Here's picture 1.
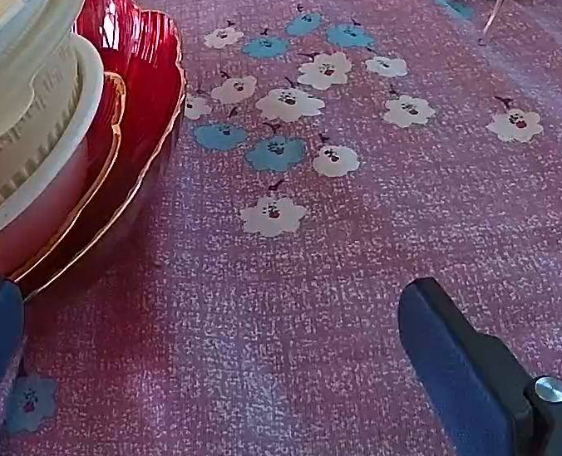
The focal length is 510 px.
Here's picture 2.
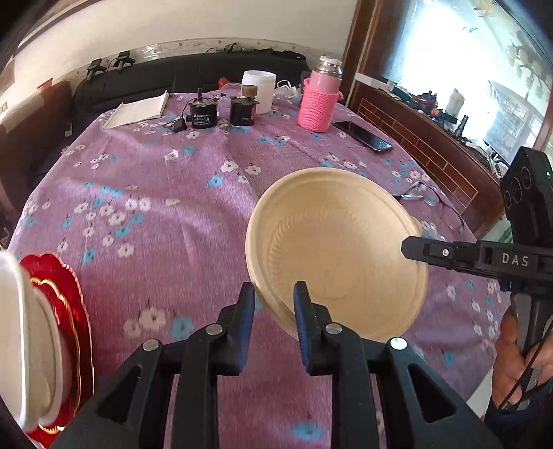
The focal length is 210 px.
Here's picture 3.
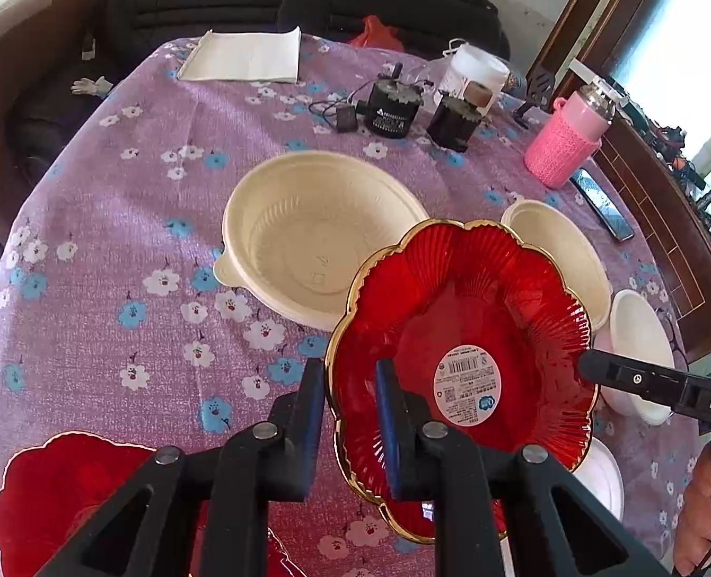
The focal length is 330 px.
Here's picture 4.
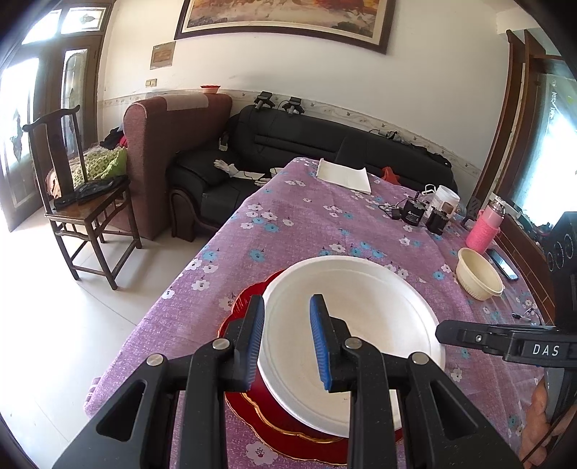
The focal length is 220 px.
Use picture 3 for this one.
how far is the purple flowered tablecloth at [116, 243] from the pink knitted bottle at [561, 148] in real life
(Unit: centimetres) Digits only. 52.0
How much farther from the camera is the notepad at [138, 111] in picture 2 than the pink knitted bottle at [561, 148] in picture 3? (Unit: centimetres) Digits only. 8.4
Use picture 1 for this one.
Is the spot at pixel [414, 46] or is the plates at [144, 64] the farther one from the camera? spot at pixel [414, 46]
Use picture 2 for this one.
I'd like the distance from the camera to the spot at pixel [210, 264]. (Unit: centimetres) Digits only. 20.5
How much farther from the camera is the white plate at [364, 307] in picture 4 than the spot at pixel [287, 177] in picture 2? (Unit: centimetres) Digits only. 2.4
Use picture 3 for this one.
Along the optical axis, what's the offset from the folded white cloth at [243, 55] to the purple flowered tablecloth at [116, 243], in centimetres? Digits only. -17.7
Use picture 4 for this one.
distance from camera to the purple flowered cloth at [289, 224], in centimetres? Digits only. 39.1
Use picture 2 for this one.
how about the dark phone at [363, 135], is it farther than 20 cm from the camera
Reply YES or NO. YES.
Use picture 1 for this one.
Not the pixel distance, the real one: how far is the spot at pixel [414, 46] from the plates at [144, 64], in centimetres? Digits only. 12.7
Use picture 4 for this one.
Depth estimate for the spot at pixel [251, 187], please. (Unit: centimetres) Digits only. 130.1
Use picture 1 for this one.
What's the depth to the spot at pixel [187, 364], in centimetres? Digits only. 14.9
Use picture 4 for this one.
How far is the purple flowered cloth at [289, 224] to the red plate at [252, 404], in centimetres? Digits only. 30.1
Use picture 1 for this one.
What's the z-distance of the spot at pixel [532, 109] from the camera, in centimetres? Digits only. 18.6
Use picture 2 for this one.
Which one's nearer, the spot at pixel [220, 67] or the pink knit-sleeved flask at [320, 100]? pink knit-sleeved flask at [320, 100]
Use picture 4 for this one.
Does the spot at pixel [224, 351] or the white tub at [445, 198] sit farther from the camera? white tub at [445, 198]
